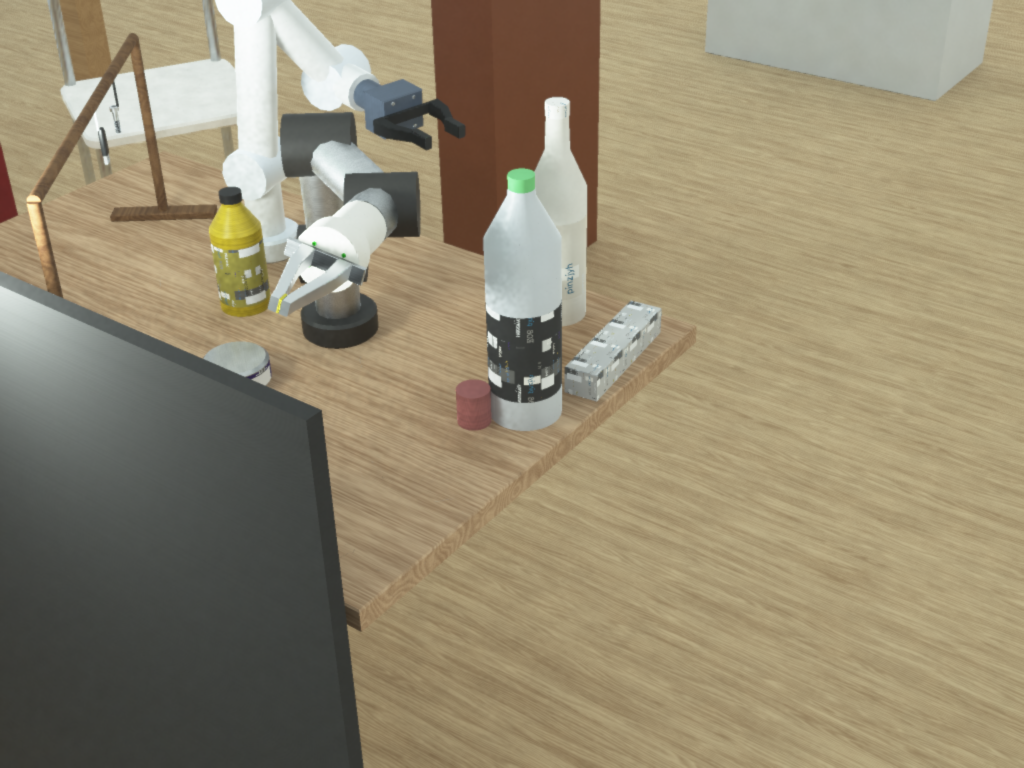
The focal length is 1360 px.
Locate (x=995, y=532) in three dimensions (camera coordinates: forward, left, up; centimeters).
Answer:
(263.4, -93.7, -28.8)

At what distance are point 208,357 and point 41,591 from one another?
355 mm

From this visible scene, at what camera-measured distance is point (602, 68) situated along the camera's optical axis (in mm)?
4801

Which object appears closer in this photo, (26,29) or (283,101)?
(283,101)

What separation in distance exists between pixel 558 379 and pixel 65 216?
953mm

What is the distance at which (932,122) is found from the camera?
4334 millimetres

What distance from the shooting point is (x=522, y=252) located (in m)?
1.487

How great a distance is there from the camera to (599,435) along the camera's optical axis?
293.2cm

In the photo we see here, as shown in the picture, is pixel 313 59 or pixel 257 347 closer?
pixel 257 347

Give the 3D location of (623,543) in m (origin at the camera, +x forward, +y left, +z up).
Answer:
(2.629, -0.216, -0.309)

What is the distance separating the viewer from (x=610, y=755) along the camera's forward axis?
2.189m

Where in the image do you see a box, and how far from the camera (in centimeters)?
[612, 351], 168.8 centimeters

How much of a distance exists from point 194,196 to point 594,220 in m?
1.641

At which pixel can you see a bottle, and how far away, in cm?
(239, 257), 180.5 cm

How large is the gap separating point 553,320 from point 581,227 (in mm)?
243

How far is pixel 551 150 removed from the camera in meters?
1.703

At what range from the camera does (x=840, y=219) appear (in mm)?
3774

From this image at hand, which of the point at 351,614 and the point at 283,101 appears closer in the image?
the point at 351,614

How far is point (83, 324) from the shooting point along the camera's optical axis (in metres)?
1.327
